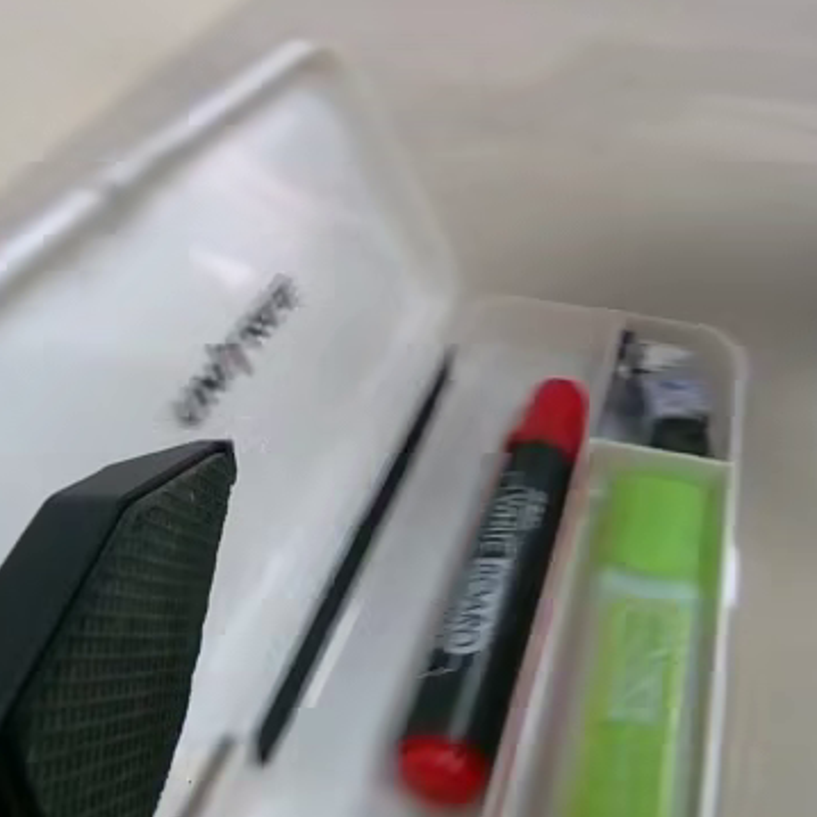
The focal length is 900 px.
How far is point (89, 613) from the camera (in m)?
0.066
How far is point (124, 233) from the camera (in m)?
0.175
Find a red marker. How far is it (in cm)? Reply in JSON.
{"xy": [458, 713], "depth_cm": 17.6}
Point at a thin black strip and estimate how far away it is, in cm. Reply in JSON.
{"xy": [290, 690], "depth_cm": 18.9}
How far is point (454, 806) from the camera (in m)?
0.171
